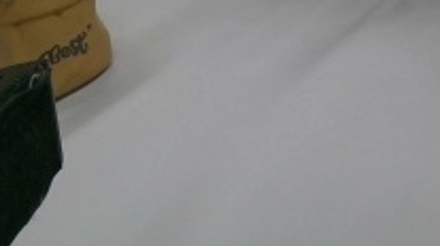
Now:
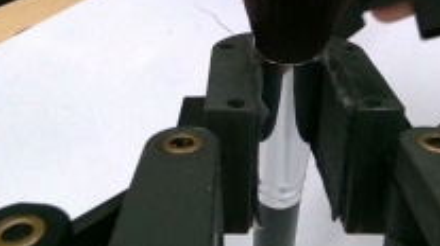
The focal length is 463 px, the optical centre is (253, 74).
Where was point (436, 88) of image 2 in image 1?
out of view
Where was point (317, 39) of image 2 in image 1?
moved
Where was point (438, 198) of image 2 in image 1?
on the gripper
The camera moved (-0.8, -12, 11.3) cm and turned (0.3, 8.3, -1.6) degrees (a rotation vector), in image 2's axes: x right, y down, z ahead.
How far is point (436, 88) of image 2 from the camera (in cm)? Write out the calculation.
Same point in image 1: out of view, so can't triangulate
Depth by eye ≈ 36.8 cm
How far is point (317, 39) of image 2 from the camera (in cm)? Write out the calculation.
Same point in image 1: it moved, so can't triangulate
Depth by eye ≈ 8.8 cm
